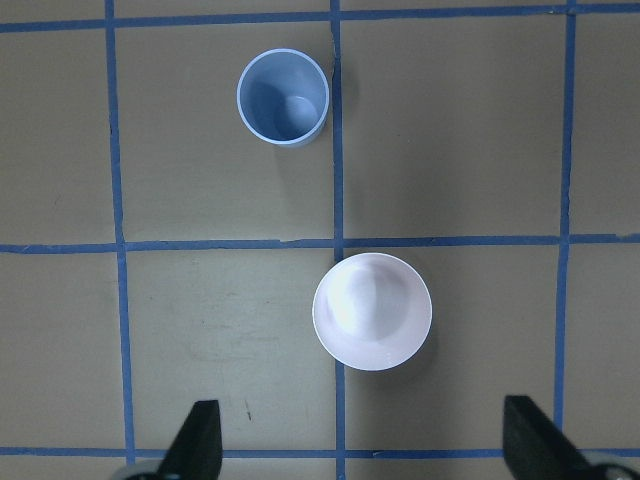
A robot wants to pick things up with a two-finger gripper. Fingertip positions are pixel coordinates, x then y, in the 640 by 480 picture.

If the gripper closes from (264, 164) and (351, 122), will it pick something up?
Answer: No

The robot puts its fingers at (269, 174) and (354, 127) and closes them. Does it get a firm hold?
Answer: No

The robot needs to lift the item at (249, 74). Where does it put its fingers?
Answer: [[243, 125], [329, 79]]

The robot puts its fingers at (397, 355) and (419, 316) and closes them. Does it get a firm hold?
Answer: No

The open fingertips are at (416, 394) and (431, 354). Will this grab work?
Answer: No

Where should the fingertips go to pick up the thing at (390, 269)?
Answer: [[368, 376], [389, 325]]

